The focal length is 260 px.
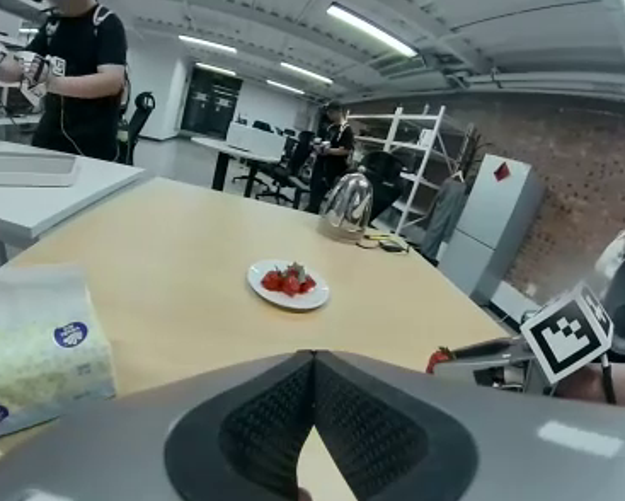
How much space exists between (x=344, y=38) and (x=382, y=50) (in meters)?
0.635

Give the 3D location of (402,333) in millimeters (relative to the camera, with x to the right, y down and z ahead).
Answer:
(163, 152, 446)

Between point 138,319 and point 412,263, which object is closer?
point 138,319

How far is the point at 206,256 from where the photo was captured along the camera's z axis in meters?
0.477

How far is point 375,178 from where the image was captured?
1393 millimetres

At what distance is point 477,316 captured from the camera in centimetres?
58.8

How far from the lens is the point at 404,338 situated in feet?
1.426

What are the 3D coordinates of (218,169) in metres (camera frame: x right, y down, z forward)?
(-0.966, -0.826, 2.461)

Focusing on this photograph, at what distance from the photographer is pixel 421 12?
197.9 centimetres

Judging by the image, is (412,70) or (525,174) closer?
(525,174)

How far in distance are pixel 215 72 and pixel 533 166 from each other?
5536 mm

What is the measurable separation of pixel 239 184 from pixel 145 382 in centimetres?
412.7

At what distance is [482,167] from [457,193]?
440 mm

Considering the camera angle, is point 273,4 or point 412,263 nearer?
point 412,263

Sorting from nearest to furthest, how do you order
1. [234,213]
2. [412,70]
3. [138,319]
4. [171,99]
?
[138,319] < [234,213] < [412,70] < [171,99]

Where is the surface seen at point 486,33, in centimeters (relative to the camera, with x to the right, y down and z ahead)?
(192.6, -232.7, 191.5)

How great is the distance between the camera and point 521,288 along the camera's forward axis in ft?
7.459

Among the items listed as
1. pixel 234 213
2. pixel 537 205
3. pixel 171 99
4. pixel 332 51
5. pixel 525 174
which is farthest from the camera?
pixel 171 99

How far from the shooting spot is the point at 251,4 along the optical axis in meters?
2.759

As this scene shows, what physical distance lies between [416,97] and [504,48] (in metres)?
1.904

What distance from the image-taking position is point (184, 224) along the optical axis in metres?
0.567

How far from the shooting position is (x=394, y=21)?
94.19 inches

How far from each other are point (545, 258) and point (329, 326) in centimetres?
286.7
